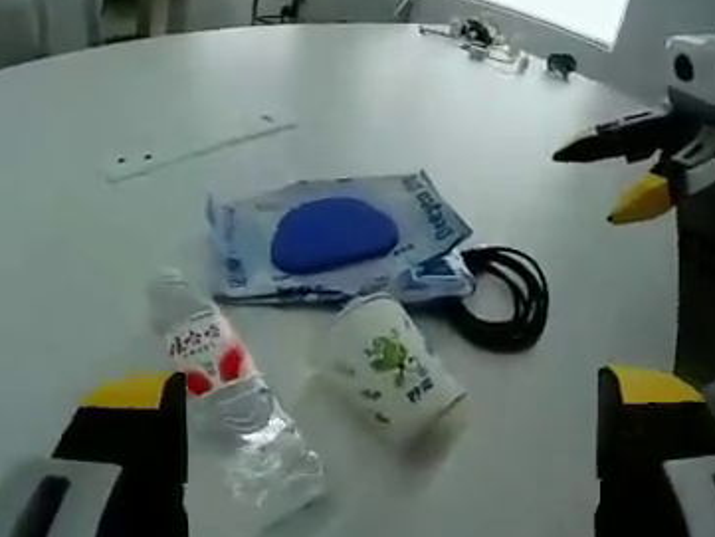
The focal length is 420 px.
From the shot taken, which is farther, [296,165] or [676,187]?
[296,165]

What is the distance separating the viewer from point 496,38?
160.2cm

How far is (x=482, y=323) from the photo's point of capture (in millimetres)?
331

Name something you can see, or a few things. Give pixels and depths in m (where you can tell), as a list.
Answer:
- coiled black cable (504,296)
- tipped paper cup (395,365): 0.235 m
- clear water bottle (230,395)
- thin white strip (201,147): 0.481 m

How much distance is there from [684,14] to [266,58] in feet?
7.019

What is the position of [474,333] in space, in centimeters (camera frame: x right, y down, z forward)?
(9.3, 5.5, 32.8)

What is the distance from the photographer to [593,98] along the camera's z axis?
1.210 meters

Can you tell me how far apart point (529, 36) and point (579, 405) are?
237.2cm

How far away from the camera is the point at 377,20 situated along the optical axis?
2.547 metres

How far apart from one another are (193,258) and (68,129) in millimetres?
334

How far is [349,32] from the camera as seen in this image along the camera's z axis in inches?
46.79

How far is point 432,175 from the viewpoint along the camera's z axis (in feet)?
1.738

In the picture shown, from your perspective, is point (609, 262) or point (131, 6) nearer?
point (609, 262)

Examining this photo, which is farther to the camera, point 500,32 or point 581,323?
point 500,32

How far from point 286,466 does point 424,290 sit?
17.6 cm

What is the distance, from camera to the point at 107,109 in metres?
0.518

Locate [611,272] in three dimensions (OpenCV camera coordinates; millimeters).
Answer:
(297, 16, 430)

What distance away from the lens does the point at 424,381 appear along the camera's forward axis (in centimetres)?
23.1
